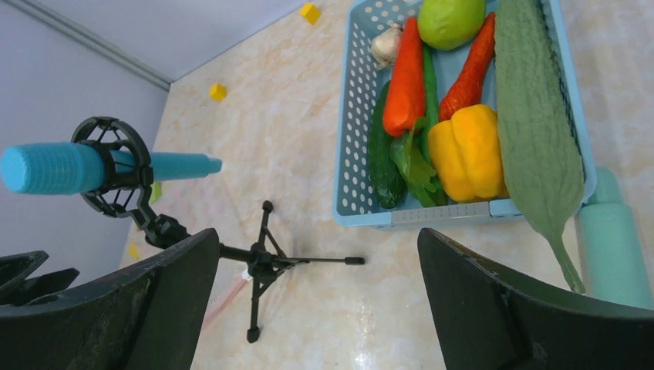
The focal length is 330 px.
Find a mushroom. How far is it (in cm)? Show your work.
Location: (382, 46)
Endpoints: (379, 68), (389, 28)
Apparent size = √((389 - 379)² + (68 - 28)²) = 41 px
True size ≈ 5.0 cm
Depth = focal length · true size / apparent size = 330 · 5.0 / 41 = 40.2 cm
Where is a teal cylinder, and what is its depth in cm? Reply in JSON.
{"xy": [613, 247], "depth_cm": 23.8}
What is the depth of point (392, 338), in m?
0.343
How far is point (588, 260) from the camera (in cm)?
25.5
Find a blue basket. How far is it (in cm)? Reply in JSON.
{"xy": [350, 139], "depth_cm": 37.0}
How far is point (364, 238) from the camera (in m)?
0.400
